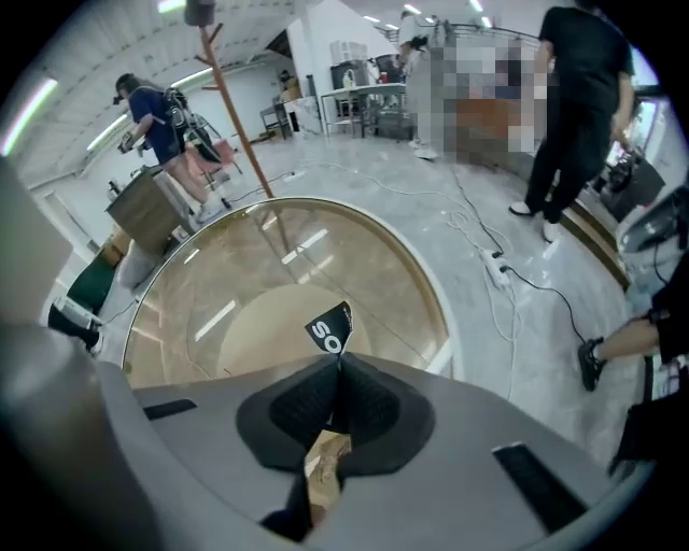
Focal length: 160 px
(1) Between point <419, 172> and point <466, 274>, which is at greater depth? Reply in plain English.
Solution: The farther one is point <419, 172>.
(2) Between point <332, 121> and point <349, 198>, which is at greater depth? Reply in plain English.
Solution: The farther one is point <332, 121>.
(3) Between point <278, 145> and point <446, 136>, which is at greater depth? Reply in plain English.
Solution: The farther one is point <278, 145>.
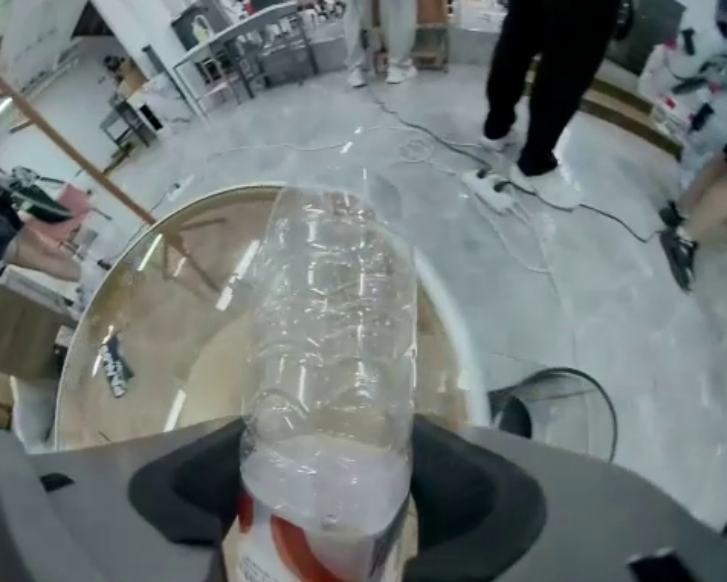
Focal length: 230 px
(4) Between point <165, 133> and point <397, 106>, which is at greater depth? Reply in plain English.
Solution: The farther one is point <165, 133>.
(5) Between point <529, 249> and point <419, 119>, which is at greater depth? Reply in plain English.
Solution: The farther one is point <419, 119>.
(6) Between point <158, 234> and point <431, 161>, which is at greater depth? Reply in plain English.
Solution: The farther one is point <431, 161>.
